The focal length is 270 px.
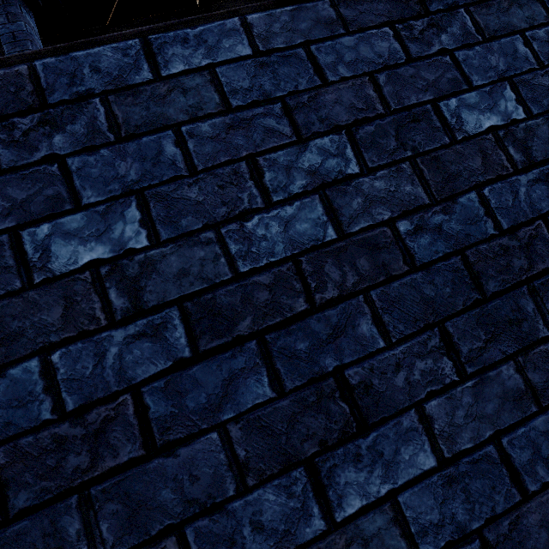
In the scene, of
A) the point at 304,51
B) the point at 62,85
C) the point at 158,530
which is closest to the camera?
the point at 158,530

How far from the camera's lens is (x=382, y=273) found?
91 cm

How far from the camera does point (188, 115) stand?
0.94 metres

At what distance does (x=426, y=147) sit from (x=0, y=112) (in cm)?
144

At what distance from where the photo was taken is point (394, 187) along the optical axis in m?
0.97

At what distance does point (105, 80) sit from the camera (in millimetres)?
932

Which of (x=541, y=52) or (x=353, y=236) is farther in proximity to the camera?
(x=541, y=52)

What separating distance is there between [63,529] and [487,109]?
1.92 metres

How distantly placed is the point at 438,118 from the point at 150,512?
5.17 ft

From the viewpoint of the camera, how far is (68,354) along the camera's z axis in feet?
2.52

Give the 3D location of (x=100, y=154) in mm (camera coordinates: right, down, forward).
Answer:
(-559, -385, 883)

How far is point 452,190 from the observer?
3.25 ft

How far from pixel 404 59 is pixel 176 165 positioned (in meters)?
0.98

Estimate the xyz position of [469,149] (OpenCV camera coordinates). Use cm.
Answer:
(73, -47, 103)

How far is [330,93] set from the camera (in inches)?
39.9

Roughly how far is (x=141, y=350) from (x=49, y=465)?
1.17ft

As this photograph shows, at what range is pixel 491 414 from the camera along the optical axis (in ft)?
2.81

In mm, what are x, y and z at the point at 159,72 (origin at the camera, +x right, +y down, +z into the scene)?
(-400, -705, 958)

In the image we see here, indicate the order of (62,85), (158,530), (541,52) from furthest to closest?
(541,52) → (62,85) → (158,530)

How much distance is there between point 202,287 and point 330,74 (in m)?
0.92

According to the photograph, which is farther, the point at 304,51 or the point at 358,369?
the point at 304,51

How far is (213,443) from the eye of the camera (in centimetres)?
76

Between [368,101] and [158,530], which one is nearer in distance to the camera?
[158,530]
